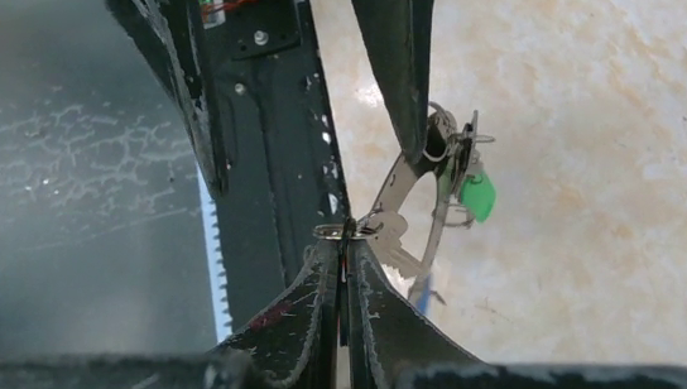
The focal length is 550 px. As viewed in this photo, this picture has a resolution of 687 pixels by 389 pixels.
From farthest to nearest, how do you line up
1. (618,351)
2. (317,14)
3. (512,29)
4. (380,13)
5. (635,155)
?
(317,14) > (512,29) > (635,155) > (618,351) > (380,13)

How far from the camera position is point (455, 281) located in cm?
44.0

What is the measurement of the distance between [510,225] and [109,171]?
374mm

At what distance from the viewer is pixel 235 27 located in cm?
53.0

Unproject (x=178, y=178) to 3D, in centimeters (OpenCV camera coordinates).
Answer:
(-15.2, -1.5, 51.0)

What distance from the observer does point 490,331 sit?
425 millimetres

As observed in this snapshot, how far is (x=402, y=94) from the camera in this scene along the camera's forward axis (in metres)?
0.15

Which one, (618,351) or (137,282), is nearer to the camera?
(618,351)

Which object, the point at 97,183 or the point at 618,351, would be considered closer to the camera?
the point at 618,351

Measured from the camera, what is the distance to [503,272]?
43.3 cm

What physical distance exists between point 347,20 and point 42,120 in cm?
32.6

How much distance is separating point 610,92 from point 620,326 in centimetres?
19.0

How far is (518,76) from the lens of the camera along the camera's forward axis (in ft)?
1.53

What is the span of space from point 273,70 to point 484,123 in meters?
0.20

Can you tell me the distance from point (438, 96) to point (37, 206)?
0.40 metres

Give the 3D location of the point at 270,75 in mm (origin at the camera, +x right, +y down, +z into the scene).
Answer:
(-69, -113, 517)

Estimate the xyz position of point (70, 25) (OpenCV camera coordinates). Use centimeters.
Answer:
(-29.2, -18.0, 58.4)

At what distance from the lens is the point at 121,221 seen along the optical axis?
512 mm

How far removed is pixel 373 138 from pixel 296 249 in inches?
4.66

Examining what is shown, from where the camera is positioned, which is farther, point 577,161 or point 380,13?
point 577,161

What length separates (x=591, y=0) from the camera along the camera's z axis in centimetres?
46.9

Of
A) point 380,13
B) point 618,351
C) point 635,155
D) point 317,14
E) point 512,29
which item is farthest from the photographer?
point 317,14

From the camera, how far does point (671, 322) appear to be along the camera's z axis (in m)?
0.40
